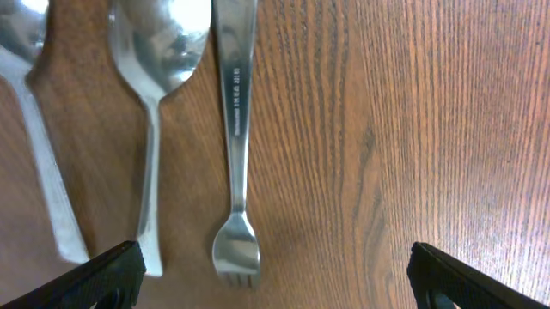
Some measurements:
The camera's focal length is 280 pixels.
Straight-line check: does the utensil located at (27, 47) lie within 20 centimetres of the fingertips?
Yes.
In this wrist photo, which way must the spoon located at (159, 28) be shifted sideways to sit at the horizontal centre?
Right.
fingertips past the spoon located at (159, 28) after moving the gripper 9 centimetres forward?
Yes.
